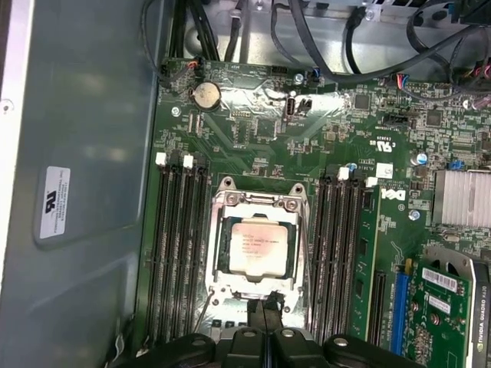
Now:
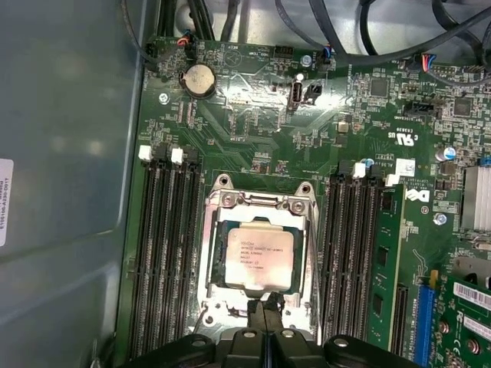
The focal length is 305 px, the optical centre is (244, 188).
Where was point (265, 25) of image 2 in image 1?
[263, 47]
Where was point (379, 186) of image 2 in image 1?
[361, 187]
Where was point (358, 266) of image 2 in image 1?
[343, 255]
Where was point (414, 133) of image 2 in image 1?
[392, 140]
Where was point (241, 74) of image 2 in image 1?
[242, 90]
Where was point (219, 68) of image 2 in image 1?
[224, 85]
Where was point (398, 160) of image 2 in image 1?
[378, 164]
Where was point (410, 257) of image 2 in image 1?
[388, 248]
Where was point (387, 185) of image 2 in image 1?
[367, 186]
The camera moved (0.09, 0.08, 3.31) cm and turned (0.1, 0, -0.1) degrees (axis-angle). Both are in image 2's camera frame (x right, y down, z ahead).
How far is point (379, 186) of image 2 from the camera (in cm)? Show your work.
Match in image 1: (361, 187)
Lens distortion: small
With the camera's turn undone = (361, 187) rotated by (-0.1, 0, 0.1) degrees = (361, 188)
Shift in x = 361 − 379 = -18 px
Pixels from centre = 361 − 244 = 117 px
Depth = (focal length × move right − pixels from centre × move ahead) / shift = (305 × 0.09 − 117 × 3.31) / (-18) = (27.45 − 387.27) / (-18) = -359.82 / (-18) = 20.0 cm
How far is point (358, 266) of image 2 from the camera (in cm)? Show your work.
Match in image 1: (343, 255)
Lens distortion: small
With the camera's turn undone = (343, 255) rotated by (-0.1, 0, 0.1) degrees = (343, 256)
Shift in x = 343 − 358 = -15 px
Pixels from centre = 343 − 244 = 99 px
Depth = (focal length × move right − pixels from centre × move ahead) / shift = (305 × 0.09 − 99 × 3.31) / (-15) = (27.45 − 327.69) / (-15) = -300.24 / (-15) = 20.0 cm
